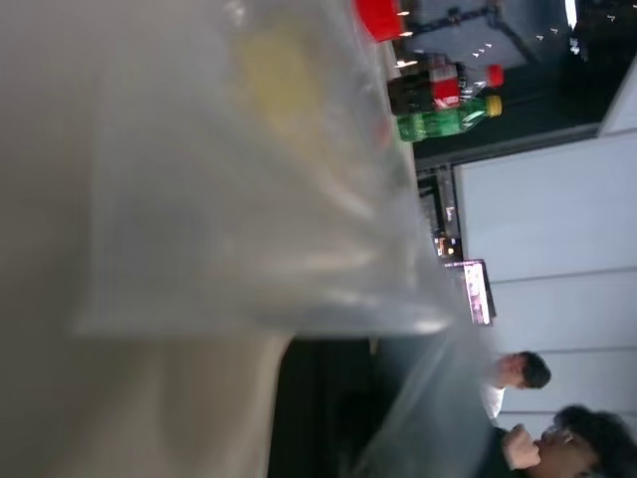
Not the pixel distance, the real one: how far is pixel (24, 312) from pixel (93, 95) in millimetres?
roughly 48mm

How far is pixel (251, 180) from pixel (158, 271) in millimetres?
roughly 43mm

Estimate depth: pixel (93, 95). Answer in millimetres.
roughly 86mm

Where along the depth axis is pixel (158, 271), counting from the camera in millimetres?
roughly 117mm

Find the distance between pixel (83, 162) and the camera. Answer in millimetres.
roughly 83mm

Compute the depth of pixel (36, 440) in camera coordinates. Answer in millimetres.
roughly 71mm

Which sits closer to the camera, pixel (251, 180) or pixel (378, 29), in this frame?
pixel (251, 180)

